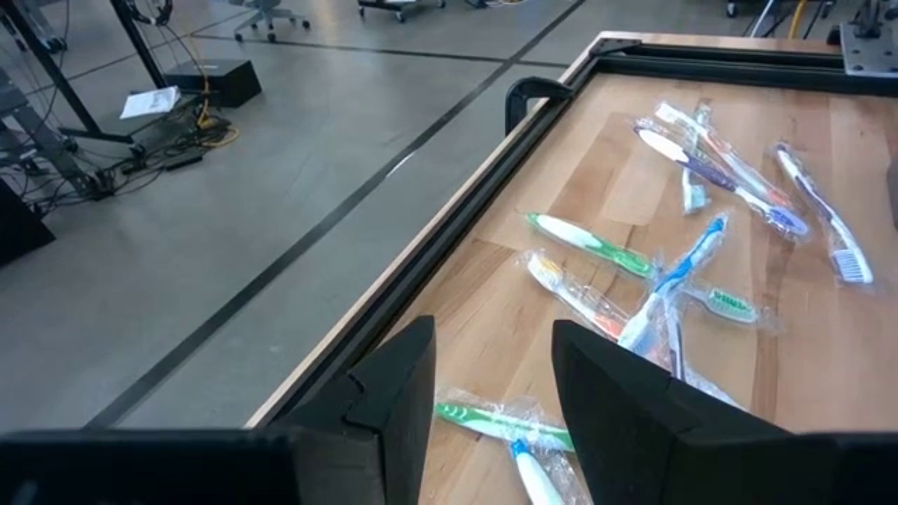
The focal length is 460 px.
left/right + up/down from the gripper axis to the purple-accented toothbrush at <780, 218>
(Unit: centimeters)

right: 25.5 cm, down: 4.0 cm

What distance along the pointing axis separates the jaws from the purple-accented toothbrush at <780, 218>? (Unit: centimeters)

approx. 25.9 cm

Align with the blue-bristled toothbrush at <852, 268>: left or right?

right

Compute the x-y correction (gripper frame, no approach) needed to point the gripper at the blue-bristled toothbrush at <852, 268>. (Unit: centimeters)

right: 27.2 cm, down: 6.1 cm

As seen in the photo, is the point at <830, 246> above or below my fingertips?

above

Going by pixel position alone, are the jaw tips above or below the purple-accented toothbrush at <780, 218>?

below

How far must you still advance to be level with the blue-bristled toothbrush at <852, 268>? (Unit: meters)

approx. 0.201 m

